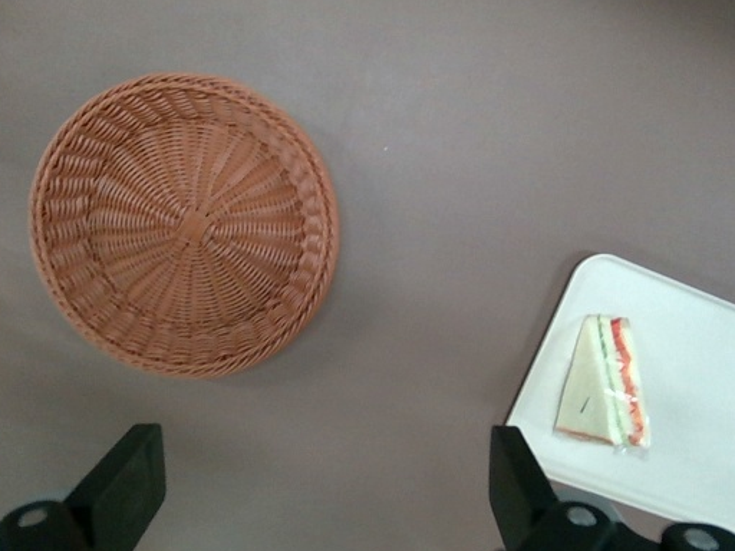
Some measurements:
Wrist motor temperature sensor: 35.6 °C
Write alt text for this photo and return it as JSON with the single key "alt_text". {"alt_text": "Overhead view of an empty wicker basket and a sandwich on a white tray, with black gripper fingers at the bottom edge."}
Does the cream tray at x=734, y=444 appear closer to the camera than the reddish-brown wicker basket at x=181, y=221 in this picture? no
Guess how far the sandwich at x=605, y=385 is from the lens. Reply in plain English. About 22.5 inches.
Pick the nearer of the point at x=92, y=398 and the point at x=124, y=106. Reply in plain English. The point at x=124, y=106 is closer.
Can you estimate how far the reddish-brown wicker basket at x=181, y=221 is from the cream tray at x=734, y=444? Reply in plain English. I get 27.0 inches.
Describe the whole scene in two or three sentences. A round, reddish-brown wicker basket sits empty on a plain grey surface at the left. At the right, a white tray, partly out of view, holds a wedge-shaped sandwich in clear wrapping. Two black gripper fingers reach in from the bottom edge.
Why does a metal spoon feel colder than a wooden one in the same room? Metal conducts heat away from your hand faster than wood does.
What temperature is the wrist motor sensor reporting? 35.6 °C
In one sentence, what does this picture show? The picture shows an empty round wicker basket and a white tray with a triangular sandwich on it, seen from above on a grey surface with black gripper fingers at the bottom.
